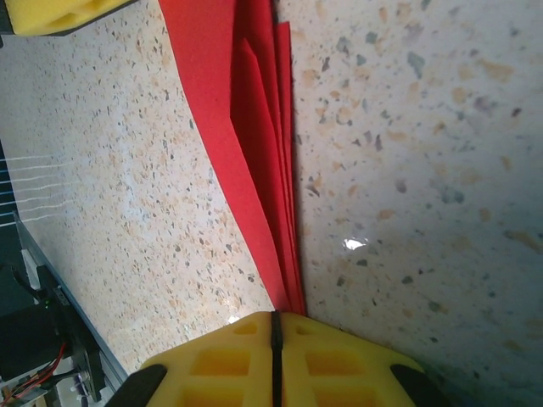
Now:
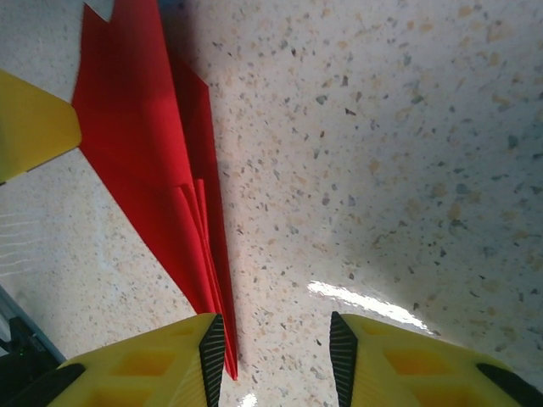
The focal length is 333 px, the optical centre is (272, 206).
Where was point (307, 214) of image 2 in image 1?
[500, 157]
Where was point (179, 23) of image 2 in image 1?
out of view
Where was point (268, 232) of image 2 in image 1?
[379, 196]
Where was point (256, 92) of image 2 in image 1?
out of view
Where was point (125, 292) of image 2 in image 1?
[138, 260]
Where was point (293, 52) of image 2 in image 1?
out of view
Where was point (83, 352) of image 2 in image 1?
[102, 317]
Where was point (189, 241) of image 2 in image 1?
moved
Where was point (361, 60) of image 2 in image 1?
out of view
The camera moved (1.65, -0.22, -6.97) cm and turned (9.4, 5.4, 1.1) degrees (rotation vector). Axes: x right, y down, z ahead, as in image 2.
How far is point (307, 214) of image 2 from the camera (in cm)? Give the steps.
In image 1: (500, 157)
Lens distortion: small
Without the rotation = (500, 157) rotated by (-9.4, -5.4, -1.1) degrees = (454, 209)
Parallax in x = 454 − 307 = 147 px
Pixels from centre = 454 − 272 = 182 px
Depth = (focal length × move right − pixels from centre × move ahead) ÷ parallax = (333 × 1.65 − 182 × (-6.97)) ÷ 147 = (549.45 − (-1268.54)) ÷ 147 = 1817.99 ÷ 147 = 12.4 cm
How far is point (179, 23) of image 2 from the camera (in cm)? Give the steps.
In image 1: out of view, so can't triangulate
Depth ≈ 15.7 cm
